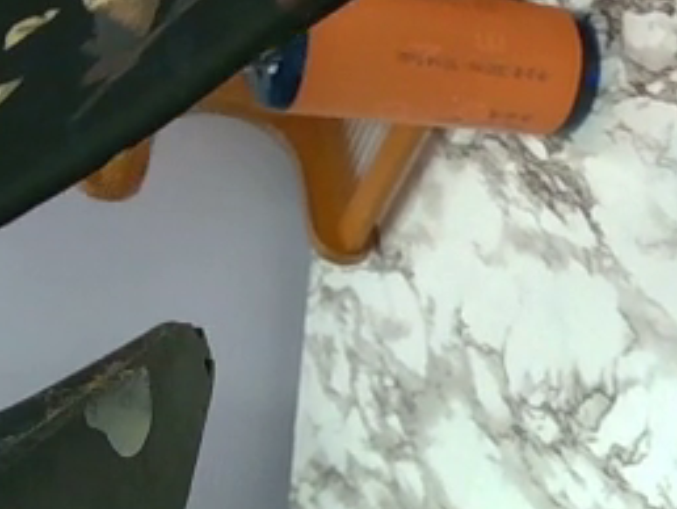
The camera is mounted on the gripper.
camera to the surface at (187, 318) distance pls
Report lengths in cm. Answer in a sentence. The range from the camera to the surface at (187, 318) is 78.3 cm.
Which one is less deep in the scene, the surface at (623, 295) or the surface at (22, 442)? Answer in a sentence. From the camera's viewpoint, the closer of the surface at (623, 295) and the surface at (22, 442) is the surface at (22, 442).
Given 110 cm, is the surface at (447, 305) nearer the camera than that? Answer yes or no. yes
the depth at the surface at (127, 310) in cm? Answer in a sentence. The surface at (127, 310) lies at roughly 76.8 cm from the camera.
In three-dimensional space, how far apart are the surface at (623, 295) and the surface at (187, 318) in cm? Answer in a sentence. The surface at (187, 318) lies at a distance from the surface at (623, 295) of about 44.0 cm.
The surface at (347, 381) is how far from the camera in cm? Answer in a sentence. Measured from the camera, the surface at (347, 381) is 69.5 cm away.
